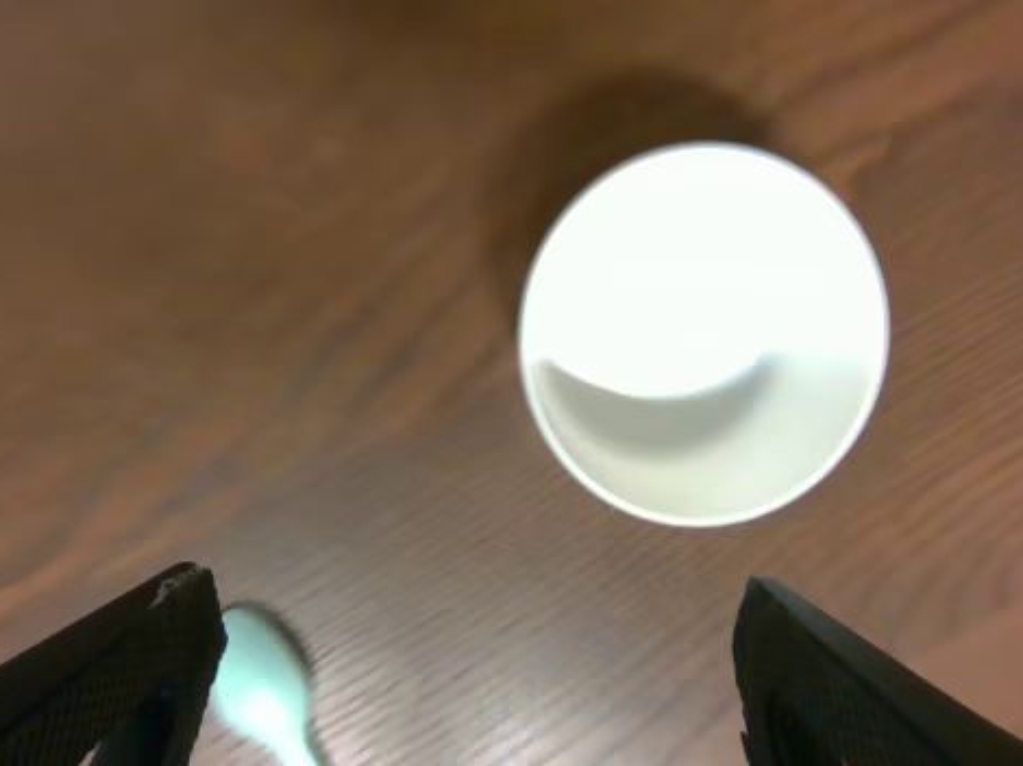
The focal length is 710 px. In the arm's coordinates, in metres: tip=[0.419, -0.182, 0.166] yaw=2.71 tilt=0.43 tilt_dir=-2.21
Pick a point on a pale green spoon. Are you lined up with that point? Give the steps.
Pale green spoon: at (264, 677)
Spot straight below the gripper: (426, 457)
Offset right in the picture ≈ -0.060 m
Offset up in the picture ≈ -0.084 m
Picture right, in the arm's axes = (cos(yaw), sin(yaw)) = (cos(2.71), sin(2.71)) = (-0.908, 0.418)
Picture up, in the arm's axes = (-sin(yaw), cos(yaw)) = (-0.418, -0.908)
Move = offset right × picture right + offset up × picture up = -0.060 × (-0.908, 0.418) + (-0.084) × (-0.418, -0.908) = (0.090, 0.051) m
Target = tip + move = (0.419, -0.182) + (0.090, 0.051) = (0.509, -0.131) m
Distance to move = √(0.090² + 0.051²) = 0.103 m
Lined up (within 0.02 m)? 0.103 ≥ 0.02, so no
